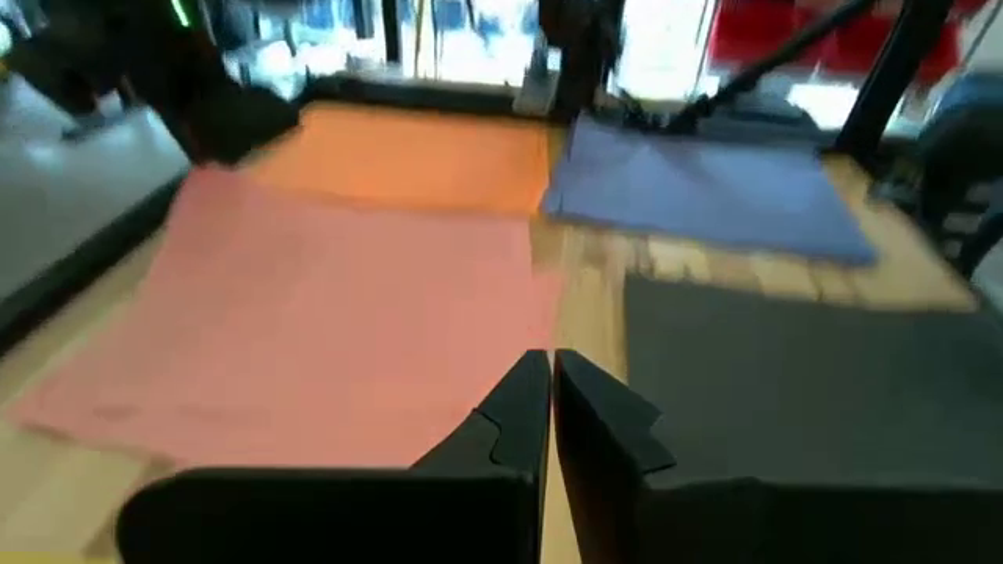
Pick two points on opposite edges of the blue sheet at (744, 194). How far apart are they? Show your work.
True size ≈ 30.3 cm
Endpoints: (557, 167), (847, 210)
Size in pixels = √((847 - 557)² + (210 - 167)²) = 293 px
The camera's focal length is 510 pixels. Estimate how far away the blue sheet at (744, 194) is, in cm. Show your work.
Depth = focal length · true size / size in pixels = 510 · 30.3 / 293 = 52.7 cm
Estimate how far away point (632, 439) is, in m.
0.07
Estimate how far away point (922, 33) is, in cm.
56.1
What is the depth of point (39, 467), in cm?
26.2
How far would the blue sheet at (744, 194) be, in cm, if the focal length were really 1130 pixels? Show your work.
Depth = focal length · true size / size in pixels = 1130 · 30.3 / 293 = 116.9 cm
